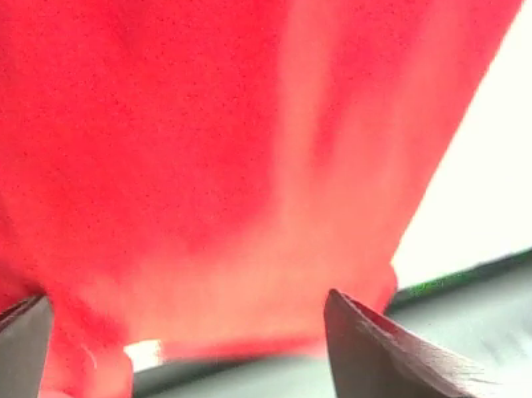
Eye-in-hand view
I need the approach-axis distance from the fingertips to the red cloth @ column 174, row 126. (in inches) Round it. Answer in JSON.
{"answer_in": 1}
